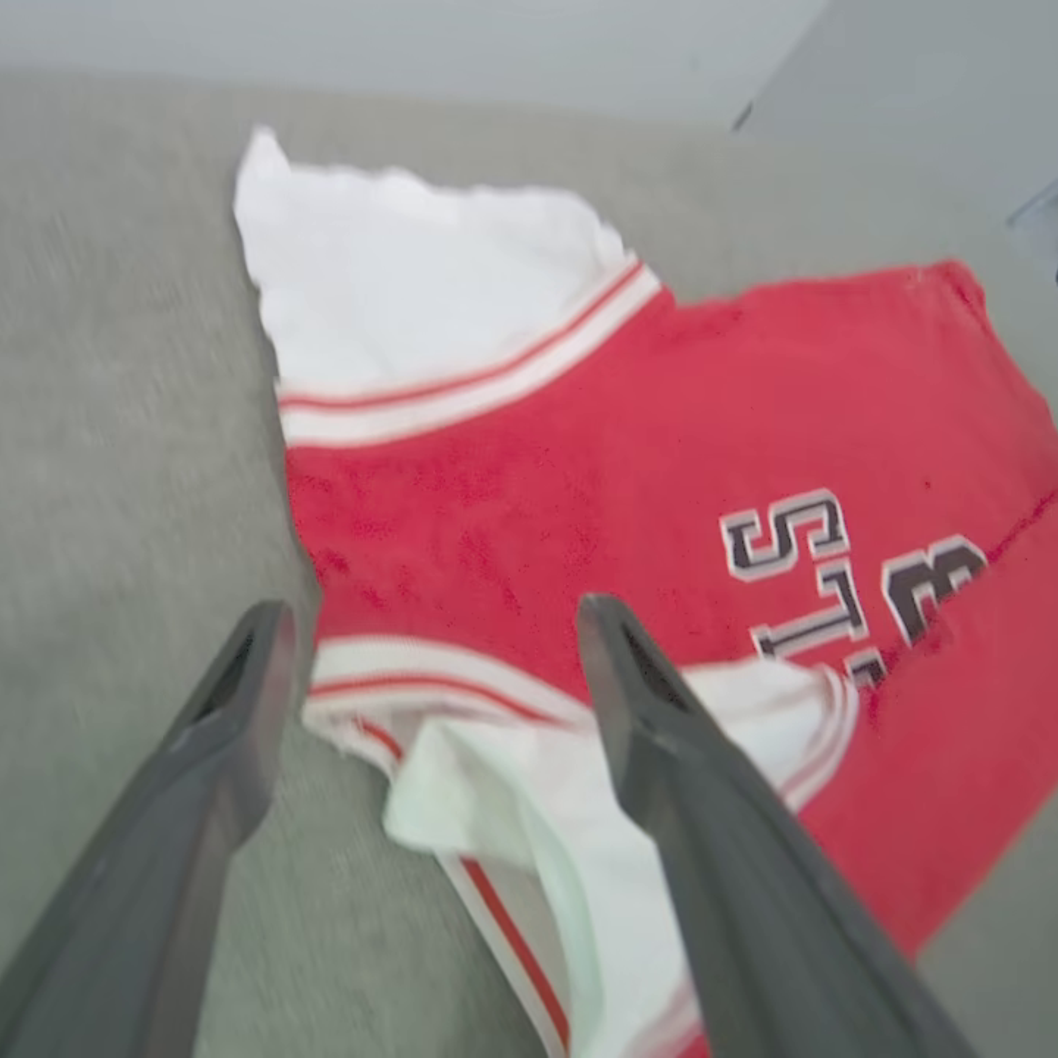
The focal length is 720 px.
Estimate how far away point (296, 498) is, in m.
0.211
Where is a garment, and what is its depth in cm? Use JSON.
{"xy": [769, 460], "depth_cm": 28.7}
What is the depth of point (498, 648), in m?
0.206
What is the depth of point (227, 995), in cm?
15.5
